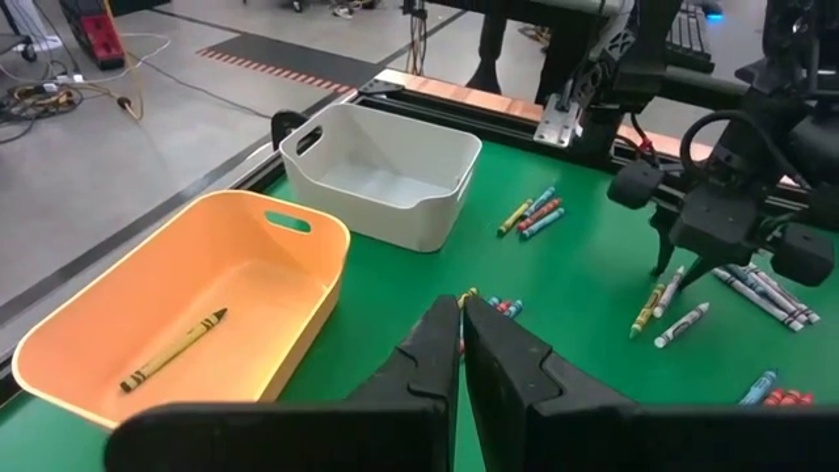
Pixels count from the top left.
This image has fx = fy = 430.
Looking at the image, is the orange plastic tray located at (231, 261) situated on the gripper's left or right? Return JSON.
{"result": "left"}

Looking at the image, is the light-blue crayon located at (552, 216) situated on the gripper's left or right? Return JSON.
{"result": "right"}

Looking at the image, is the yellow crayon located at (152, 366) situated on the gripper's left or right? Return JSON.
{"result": "left"}

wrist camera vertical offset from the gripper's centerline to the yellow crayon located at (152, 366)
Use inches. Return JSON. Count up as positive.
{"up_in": -5.8}

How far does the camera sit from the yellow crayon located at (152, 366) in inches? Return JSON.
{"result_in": 12.7}

